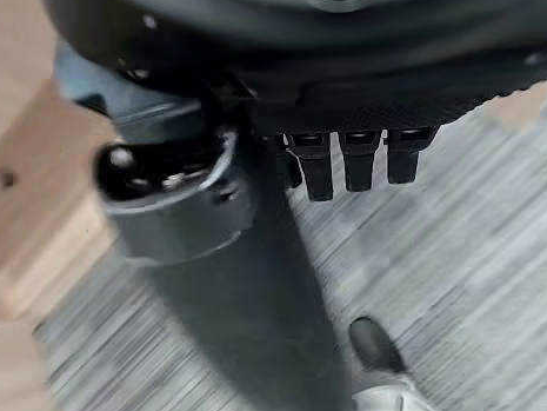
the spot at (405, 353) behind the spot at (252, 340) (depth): 421 mm.
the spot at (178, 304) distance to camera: 68 mm.
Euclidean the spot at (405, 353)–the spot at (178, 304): 518 mm.
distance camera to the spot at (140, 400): 607 mm.
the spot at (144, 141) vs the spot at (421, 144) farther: The spot at (421, 144).
